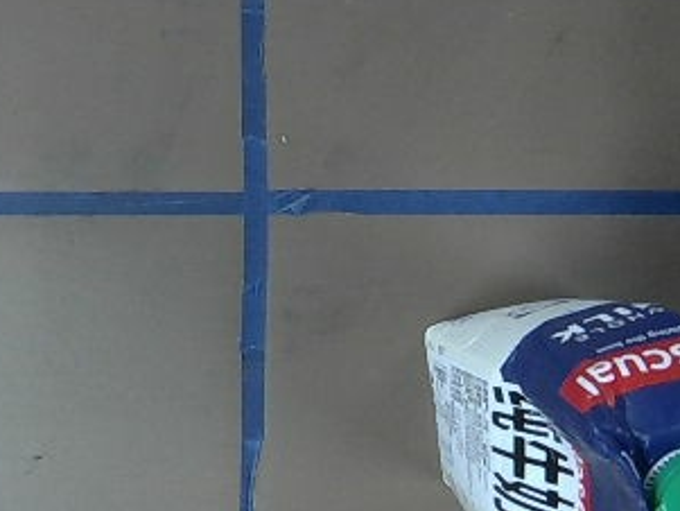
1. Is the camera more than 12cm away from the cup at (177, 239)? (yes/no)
no cup in this image
